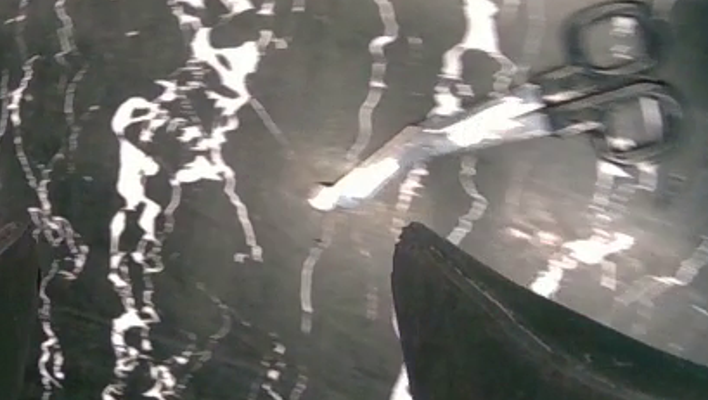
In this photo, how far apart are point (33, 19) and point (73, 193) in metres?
0.082

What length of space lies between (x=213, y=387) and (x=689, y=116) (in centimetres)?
23.1

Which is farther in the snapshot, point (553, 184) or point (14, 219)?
point (14, 219)

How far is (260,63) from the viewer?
311 mm

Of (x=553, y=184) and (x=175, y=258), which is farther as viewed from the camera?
(x=175, y=258)

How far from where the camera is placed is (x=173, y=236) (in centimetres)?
33.7

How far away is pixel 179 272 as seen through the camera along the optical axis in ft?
1.121

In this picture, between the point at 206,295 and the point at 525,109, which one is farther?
the point at 206,295

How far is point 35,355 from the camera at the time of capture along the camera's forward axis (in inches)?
14.28

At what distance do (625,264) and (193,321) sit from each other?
185 millimetres

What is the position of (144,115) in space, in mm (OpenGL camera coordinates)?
(-93, 37, -322)

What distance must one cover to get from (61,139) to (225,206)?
8.3 centimetres

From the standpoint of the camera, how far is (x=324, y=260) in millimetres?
333

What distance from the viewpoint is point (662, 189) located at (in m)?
0.312

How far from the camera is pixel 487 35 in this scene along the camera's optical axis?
11.85 inches

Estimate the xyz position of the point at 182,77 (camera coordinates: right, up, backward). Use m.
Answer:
(-0.074, 0.053, -0.315)

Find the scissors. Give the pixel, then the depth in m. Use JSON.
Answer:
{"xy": [511, 116], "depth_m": 0.308}

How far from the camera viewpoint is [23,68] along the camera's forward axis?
320mm
